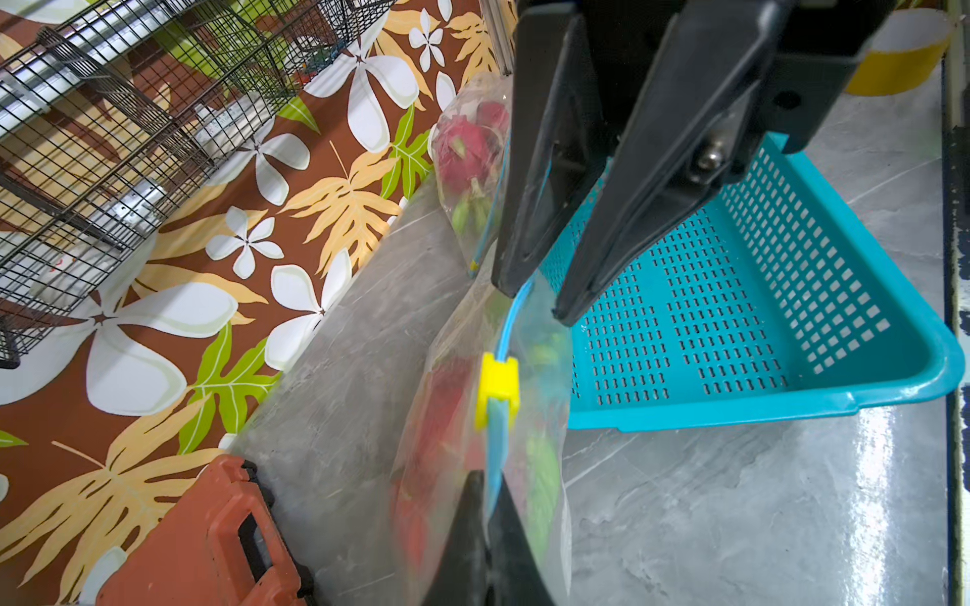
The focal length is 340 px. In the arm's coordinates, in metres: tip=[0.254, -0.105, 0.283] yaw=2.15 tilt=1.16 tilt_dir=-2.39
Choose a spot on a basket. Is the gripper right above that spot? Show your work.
Basket: pixel (734, 324)
Where the gripper would land: (599, 551)
Error right in the image ≈ 0.175 m
Error up in the image ≈ 0.178 m
Image right, in the arm's axes = (cos(yaw), sin(yaw)) = (cos(2.15), sin(2.15)) = (-0.547, 0.837)
Image up, in the arm's axes = (-sin(yaw), cos(yaw)) = (-0.837, -0.547)
Move = error right × image right + error up × image up = 0.175 × (-0.547, 0.837) + 0.178 × (-0.837, -0.547) = (-0.245, 0.049) m
Goal = tip + move = (0.254, -0.105) + (-0.245, 0.049) = (0.009, -0.056) m
Length of the move = √((-0.245)² + 0.049²) = 0.250 m
Lined up (within 0.02 m)? 0.250 ≥ 0.02, so no
